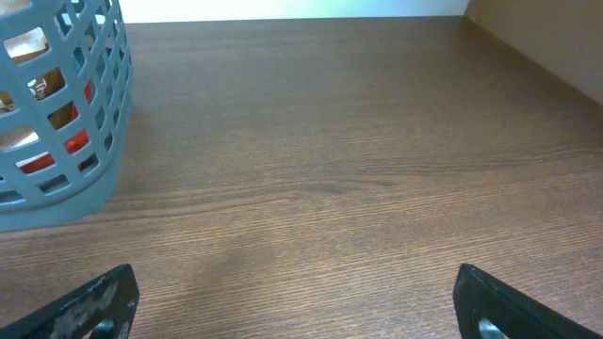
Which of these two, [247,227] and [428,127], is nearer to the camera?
[247,227]

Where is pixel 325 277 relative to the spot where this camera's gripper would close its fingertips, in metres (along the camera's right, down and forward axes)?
(0.021, 0.048, 0.138)

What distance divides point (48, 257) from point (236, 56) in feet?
1.12

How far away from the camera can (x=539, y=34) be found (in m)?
0.52

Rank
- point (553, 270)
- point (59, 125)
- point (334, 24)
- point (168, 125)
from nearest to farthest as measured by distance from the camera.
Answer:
point (59, 125)
point (553, 270)
point (168, 125)
point (334, 24)

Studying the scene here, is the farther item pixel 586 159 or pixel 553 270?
pixel 586 159

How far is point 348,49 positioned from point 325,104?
169 millimetres

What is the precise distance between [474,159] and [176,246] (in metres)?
0.32

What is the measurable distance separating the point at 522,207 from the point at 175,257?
31.9cm

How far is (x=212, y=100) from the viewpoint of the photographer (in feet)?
1.24

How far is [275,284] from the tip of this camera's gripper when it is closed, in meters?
0.14

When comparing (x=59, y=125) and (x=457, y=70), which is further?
(x=457, y=70)

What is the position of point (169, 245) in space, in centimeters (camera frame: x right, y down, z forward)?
(-10.3, 6.1, 24.1)

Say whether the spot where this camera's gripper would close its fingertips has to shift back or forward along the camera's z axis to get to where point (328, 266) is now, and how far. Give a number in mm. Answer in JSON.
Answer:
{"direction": "forward", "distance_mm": 144}

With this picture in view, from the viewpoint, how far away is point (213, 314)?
0.21 meters

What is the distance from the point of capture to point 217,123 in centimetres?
34.7

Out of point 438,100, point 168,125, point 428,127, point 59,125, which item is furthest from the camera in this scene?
point 438,100

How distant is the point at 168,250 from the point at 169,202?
48mm

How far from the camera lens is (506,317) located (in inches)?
2.68

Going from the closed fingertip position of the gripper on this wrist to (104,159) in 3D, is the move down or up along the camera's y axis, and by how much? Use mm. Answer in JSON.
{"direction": "up", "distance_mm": 42}

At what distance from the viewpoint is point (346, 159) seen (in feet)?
1.06

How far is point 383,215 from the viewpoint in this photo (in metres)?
0.28

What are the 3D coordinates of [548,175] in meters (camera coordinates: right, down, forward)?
(0.272, 0.008, 0.329)

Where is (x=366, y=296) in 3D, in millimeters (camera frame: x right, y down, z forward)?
(50, 94, 224)

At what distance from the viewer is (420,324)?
0.700 feet

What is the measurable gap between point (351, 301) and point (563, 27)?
56.1 centimetres

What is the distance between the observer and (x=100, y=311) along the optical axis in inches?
2.89
